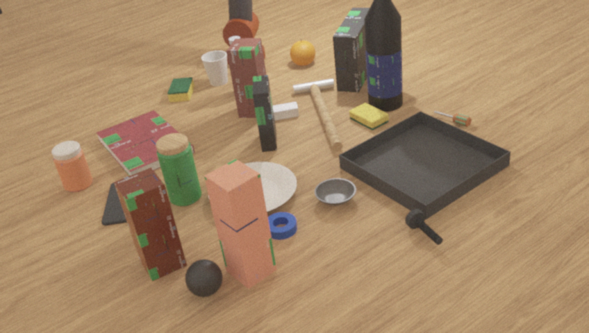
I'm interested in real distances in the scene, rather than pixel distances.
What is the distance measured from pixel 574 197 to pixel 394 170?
0.365 meters

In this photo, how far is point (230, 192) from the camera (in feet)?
3.388

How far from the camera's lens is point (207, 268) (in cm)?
111.7

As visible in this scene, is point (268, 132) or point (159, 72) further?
point (159, 72)

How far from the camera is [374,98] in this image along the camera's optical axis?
1.607m

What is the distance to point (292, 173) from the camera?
1403 mm

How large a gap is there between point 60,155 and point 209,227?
1.267ft

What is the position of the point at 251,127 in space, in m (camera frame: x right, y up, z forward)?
(-0.110, 0.098, 1.626)

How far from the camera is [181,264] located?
1.214m

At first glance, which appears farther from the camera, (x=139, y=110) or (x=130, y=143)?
(x=139, y=110)

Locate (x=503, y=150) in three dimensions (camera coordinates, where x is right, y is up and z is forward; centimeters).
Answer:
(44.6, 3.3, 136.6)

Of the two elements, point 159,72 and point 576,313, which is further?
point 159,72

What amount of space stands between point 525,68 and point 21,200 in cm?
132.1

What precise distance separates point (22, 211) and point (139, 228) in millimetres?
452

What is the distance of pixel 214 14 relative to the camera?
2.329m

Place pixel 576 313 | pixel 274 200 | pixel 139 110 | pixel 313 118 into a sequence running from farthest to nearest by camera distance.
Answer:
pixel 139 110 > pixel 313 118 > pixel 274 200 > pixel 576 313

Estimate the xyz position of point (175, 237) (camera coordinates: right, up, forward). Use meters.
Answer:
(-0.219, -0.131, 1.178)

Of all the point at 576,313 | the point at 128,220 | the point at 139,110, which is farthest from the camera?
the point at 139,110

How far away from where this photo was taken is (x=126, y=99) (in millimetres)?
1836

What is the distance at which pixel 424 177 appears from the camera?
1.367 m

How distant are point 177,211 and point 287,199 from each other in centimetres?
24.2

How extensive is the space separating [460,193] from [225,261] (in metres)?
0.493

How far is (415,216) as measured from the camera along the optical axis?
1219 mm
